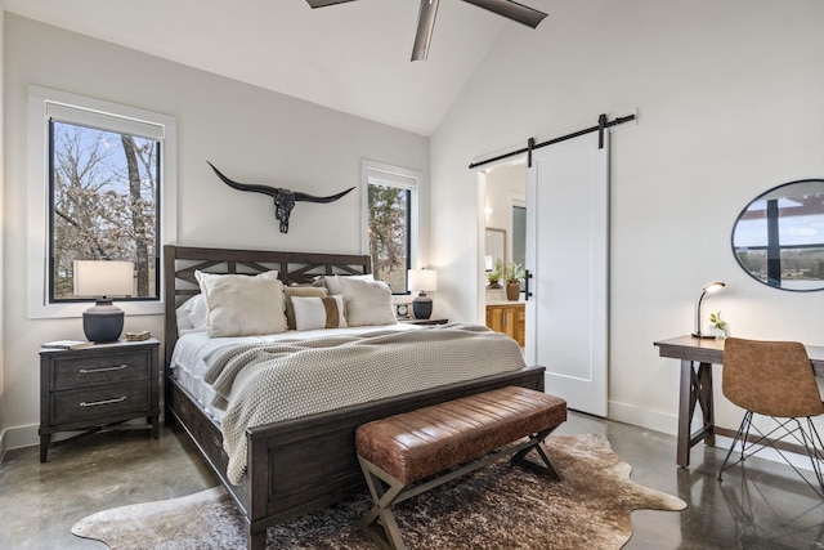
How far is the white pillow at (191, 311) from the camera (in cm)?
351.2
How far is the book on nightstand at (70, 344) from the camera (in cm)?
287.0
